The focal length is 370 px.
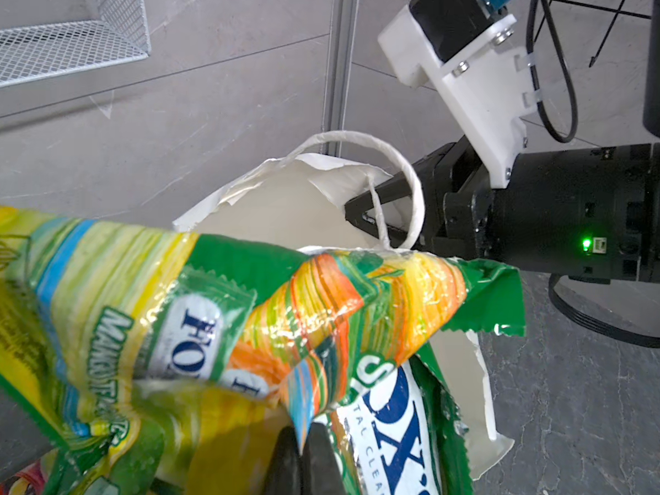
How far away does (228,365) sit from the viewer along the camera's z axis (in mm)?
80

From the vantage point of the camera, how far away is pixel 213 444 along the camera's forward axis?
84 mm

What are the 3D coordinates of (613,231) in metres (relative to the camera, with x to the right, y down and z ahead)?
(0.121, -0.007, 0.169)

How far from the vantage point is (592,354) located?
51.9 centimetres

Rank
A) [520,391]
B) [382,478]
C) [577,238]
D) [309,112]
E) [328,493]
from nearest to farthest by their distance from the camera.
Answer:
1. [328,493]
2. [382,478]
3. [577,238]
4. [520,391]
5. [309,112]

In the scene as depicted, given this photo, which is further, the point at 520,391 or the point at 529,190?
the point at 520,391

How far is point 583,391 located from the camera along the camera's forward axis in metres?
0.478

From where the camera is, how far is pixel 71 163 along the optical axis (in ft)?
1.424

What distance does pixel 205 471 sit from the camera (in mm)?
83

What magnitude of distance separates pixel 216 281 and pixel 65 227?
0.033 meters

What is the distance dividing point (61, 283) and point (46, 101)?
1.440ft

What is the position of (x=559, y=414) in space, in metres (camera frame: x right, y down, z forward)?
(0.263, 0.180, 0.452)

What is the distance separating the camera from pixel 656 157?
0.547ft

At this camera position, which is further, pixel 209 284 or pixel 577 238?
pixel 577 238

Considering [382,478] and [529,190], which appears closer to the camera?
[382,478]

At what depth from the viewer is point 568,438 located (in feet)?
1.423

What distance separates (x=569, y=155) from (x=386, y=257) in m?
0.134

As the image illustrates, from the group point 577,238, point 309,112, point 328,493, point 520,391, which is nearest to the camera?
point 328,493

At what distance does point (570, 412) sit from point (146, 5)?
67.3 centimetres

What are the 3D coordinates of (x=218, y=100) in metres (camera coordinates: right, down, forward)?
(-0.175, -0.214, 0.561)

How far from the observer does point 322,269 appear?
9.4 centimetres

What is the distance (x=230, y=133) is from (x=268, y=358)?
1.919ft

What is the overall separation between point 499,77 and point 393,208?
80 millimetres
